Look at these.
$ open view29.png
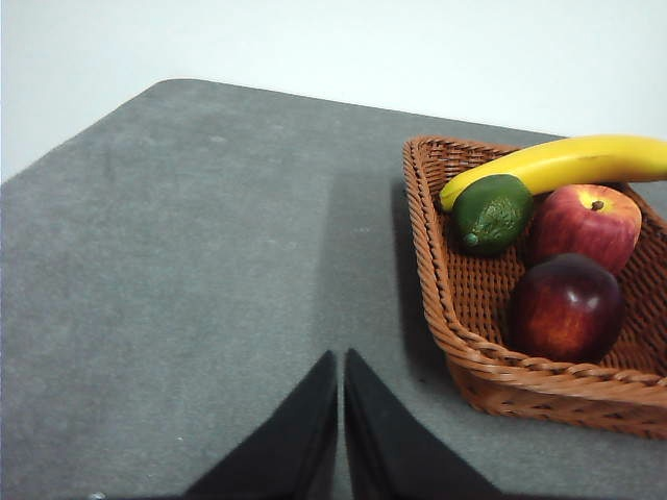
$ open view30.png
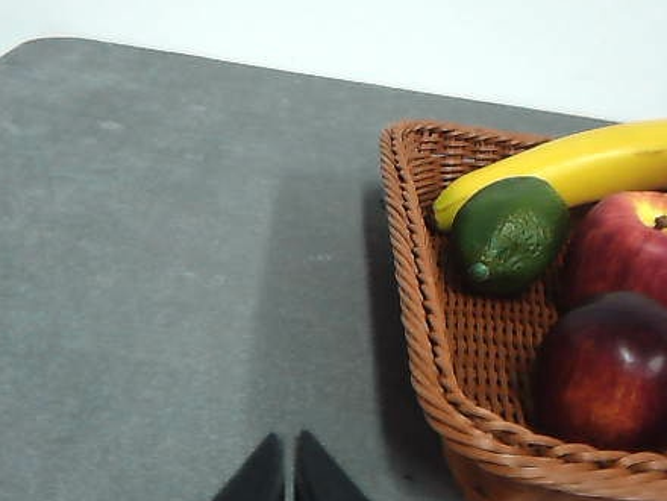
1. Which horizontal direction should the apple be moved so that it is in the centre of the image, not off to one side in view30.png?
left
